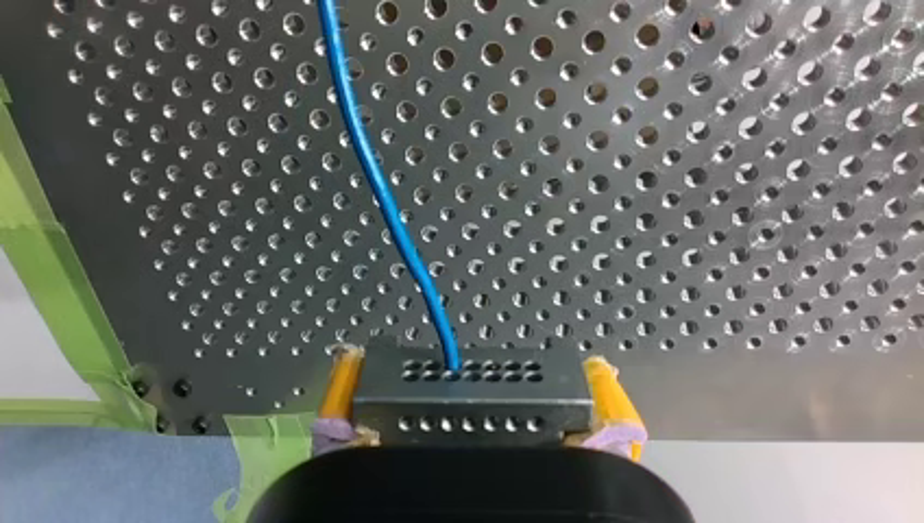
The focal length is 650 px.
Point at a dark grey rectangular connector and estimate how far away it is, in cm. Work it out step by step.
Pixel: (515, 399)
Endpoints: (358, 390), (589, 396)
Apparent size = sqrt((589 - 358)^2 + (396 - 390)^2) = 231 px
Physical size ≈ 3.9 cm
Distance from the camera = focal length * physical size / apparent size = 650 * 3.9 / 231 = 11.0 cm
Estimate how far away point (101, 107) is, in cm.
30.6
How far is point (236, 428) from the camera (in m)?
0.415
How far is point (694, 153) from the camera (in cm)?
27.6
